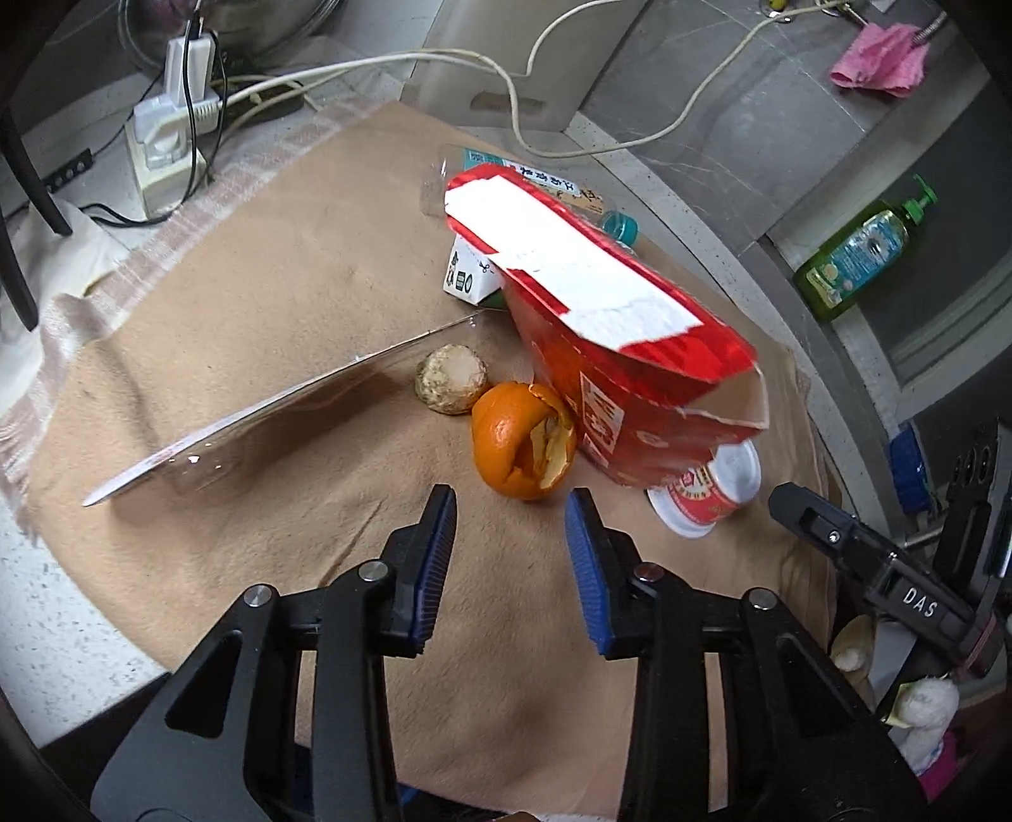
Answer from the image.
Measure the straight-line distance from the torn red paper bag at (607, 329) to the orange peel at (524, 439).
(A) 4.0 centimetres (B) 15.2 centimetres (C) 9.7 centimetres (D) 6.2 centimetres
C
Measure the straight-line distance from the tan cloth at (265, 354) to the upturned white-and-orange cup at (708, 490).
(A) 33.3 centimetres (B) 23.7 centimetres (C) 16.9 centimetres (D) 46.8 centimetres
B
Can you tell me whether the round beige scrap at (450, 379) or the orange peel at (524, 439) is closer to the camera?
(A) the round beige scrap (B) the orange peel
B
Which of these two is further from the camera: the torn red paper bag at (607, 329), the tan cloth at (265, 354)?
(A) the torn red paper bag (B) the tan cloth
B
How much is the width of the orange peel at (524, 439)?
(A) 4.6 centimetres (B) 2.6 centimetres
A
